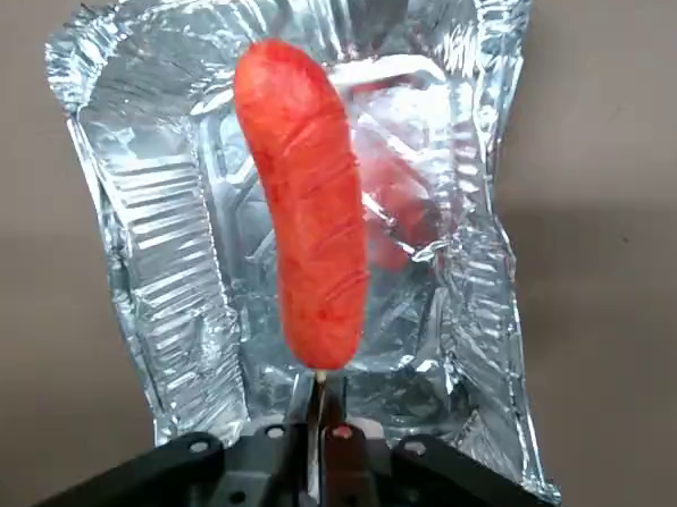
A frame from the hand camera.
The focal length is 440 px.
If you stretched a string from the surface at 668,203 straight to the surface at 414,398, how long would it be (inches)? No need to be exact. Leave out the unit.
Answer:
5
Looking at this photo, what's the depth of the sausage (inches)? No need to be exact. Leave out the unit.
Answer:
4
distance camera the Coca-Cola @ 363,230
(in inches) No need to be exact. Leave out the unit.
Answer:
not visible
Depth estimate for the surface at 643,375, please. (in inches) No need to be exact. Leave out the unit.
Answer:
7
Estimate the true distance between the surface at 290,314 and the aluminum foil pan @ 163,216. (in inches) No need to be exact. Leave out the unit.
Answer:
3
